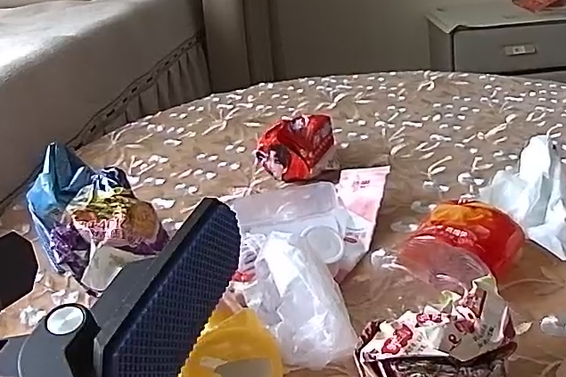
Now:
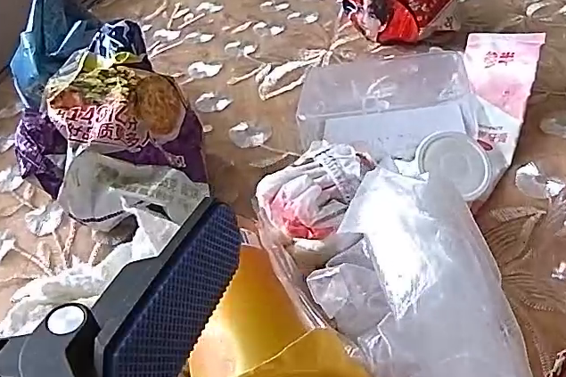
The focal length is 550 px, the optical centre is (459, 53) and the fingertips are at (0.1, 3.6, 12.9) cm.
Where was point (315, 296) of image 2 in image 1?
[246, 302]
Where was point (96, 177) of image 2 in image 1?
[109, 263]
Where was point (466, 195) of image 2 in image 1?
[327, 260]
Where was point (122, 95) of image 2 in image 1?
[122, 213]
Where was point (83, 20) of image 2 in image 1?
[83, 167]
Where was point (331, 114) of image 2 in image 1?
[252, 225]
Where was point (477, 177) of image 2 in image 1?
[335, 250]
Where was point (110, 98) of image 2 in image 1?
[115, 214]
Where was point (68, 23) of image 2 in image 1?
[72, 169]
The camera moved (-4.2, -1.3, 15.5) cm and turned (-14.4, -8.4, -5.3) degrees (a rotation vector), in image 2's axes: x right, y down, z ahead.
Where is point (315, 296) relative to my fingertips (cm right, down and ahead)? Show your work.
Same point in image 1: (246, 302)
Lens distortion: too large to triangulate
Estimated depth ≈ 14.4 cm
Right of the camera ≈ -4.2 cm
Down from the camera ≈ 7.0 cm
From the fingertips = (right, down, depth) − fingertips = (-4.2, 7.0, 14.4) − (0.1, 3.6, 12.9) = (-4.3, 3.4, 1.5) cm
Between the fingers? no
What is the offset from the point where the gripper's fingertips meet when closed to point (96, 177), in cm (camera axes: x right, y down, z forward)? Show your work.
Same point in image 1: (109, 263)
Lens distortion: too large to triangulate
Estimated depth ≈ 18.6 cm
Right of the camera ≈ -15.0 cm
Down from the camera ≈ 5.1 cm
From the fingertips = (right, down, depth) − fingertips = (-15.0, 5.1, 18.6) − (0.1, 3.6, 12.9) = (-15.1, 1.5, 5.7) cm
Between the fingers? no
